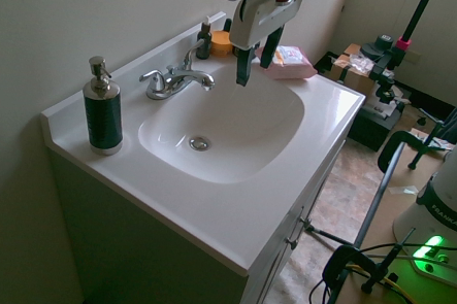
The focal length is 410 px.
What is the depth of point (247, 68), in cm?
71.2
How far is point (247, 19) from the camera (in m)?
0.617
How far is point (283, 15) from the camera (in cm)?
71.3
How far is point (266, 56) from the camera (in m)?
0.791
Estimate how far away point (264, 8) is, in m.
0.632
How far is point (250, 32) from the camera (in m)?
0.629
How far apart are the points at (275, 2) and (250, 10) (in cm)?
6.7
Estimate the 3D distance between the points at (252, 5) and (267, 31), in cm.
8.2
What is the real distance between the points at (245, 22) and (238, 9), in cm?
2.1
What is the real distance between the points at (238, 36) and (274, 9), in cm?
9.1
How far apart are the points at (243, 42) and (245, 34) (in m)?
0.013
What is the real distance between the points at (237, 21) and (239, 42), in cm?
3.3
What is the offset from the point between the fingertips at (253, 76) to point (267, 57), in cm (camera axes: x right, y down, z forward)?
2.9, -3.9, 0.8
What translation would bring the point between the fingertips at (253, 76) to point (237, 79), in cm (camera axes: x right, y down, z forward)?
-3.1, 1.1, -3.9
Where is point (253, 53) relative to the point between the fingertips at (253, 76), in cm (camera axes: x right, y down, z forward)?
-0.6, -2.9, -8.5
